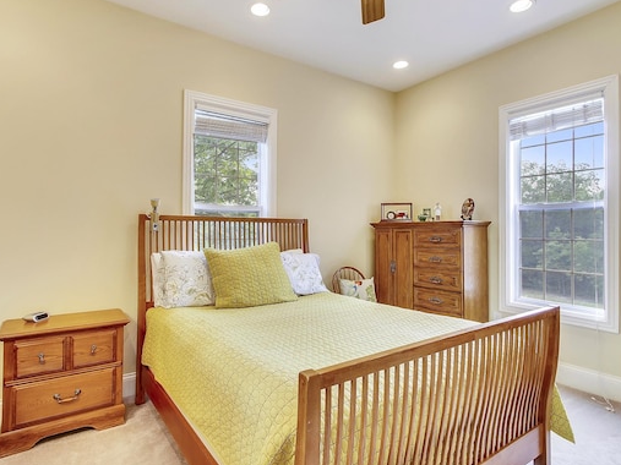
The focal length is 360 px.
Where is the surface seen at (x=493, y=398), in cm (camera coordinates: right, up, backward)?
(78, -71, -156)

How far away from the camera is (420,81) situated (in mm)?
4144

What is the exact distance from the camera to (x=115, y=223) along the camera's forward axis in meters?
2.68

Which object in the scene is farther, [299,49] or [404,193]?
[404,193]

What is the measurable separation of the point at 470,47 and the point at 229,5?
222 cm

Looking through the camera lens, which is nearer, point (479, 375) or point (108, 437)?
point (479, 375)

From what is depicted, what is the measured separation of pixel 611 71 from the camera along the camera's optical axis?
275 cm

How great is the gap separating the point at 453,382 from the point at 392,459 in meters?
0.37

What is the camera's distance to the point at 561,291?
316 cm

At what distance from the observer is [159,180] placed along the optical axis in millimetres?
2869

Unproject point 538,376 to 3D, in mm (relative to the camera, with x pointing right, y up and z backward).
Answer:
(1122, -708, -1810)

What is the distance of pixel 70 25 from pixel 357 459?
320 centimetres

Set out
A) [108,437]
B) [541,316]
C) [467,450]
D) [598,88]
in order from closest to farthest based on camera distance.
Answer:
[467,450] < [541,316] < [108,437] < [598,88]

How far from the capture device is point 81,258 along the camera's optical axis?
2553 mm

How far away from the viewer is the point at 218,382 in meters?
1.50

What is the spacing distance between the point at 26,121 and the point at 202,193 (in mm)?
1310

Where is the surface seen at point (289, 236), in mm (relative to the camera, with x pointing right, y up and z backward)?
(-207, -38, -3484)

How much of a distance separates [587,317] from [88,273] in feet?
12.6

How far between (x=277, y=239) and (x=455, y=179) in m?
2.00

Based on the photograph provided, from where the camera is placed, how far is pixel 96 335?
7.34ft

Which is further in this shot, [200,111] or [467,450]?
[200,111]

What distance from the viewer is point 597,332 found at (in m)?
2.87

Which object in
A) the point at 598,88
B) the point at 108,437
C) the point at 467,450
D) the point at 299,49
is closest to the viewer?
the point at 467,450
